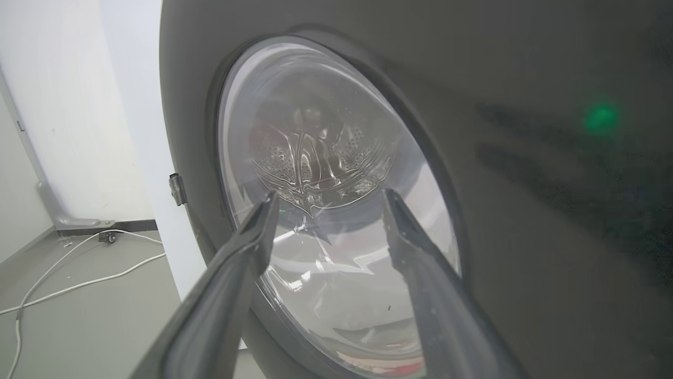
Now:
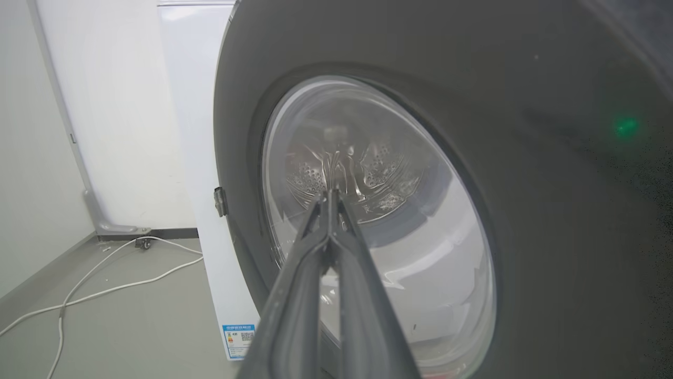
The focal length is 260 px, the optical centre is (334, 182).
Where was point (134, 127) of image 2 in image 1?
[88, 111]
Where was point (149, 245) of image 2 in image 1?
[114, 238]
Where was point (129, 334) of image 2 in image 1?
[93, 333]
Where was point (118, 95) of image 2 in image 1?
[68, 77]
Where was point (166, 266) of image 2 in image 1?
[133, 260]
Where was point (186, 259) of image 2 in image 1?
[155, 252]
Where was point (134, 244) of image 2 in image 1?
[98, 238]
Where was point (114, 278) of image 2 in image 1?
[76, 275]
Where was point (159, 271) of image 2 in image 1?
[125, 266]
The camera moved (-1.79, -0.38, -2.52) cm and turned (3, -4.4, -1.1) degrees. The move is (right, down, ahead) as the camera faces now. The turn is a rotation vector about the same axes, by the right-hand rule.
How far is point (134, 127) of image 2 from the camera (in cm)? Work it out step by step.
Same point in image 1: (88, 111)
Lens distortion: too large to triangulate
Estimated depth ≈ 94.5 cm
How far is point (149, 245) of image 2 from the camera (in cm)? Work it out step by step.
Same point in image 1: (114, 238)
Lens distortion: small
With the camera's turn undone = (114, 238) rotated by (-3, 4.4, 1.1) degrees = (143, 245)
Parallax in x = 143 - 149 = -6 px, too small to triangulate
Estimated depth ≈ 108.9 cm
